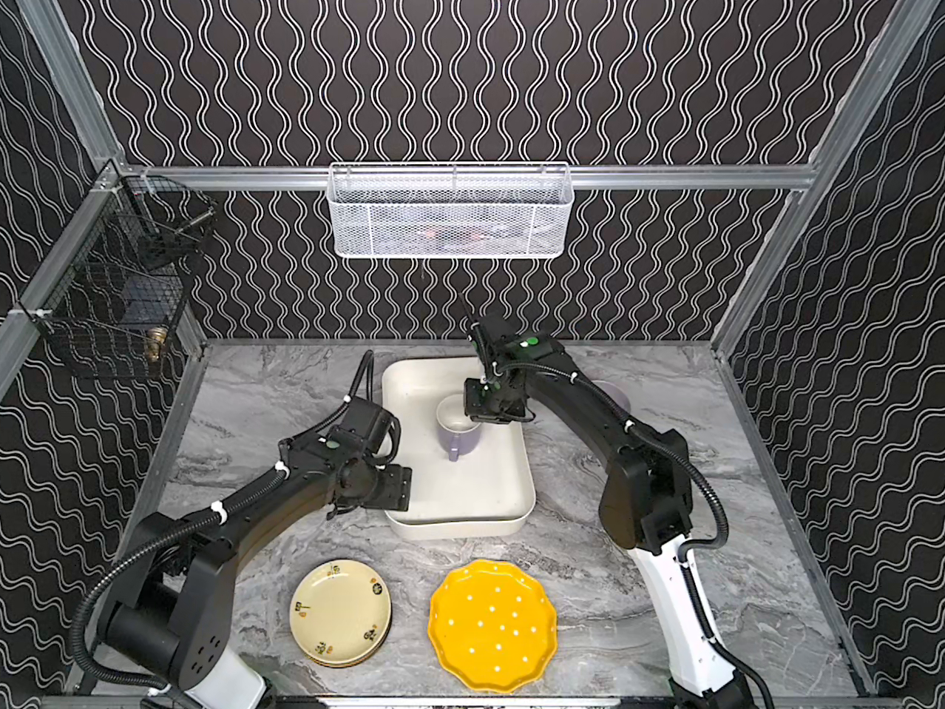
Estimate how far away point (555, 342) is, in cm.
75.1
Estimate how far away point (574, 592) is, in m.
0.886
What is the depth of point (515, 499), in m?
0.988
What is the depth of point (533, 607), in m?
0.859
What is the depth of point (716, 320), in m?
1.211
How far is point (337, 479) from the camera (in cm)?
63.8
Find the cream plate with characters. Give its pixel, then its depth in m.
(337, 596), 0.855 m
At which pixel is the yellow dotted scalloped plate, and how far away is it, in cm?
(498, 607), 85.9 cm
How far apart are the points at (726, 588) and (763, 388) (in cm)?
45.2
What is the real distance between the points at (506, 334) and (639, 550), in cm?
34.5
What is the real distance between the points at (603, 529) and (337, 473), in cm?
33.1
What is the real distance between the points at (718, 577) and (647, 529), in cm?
38.1
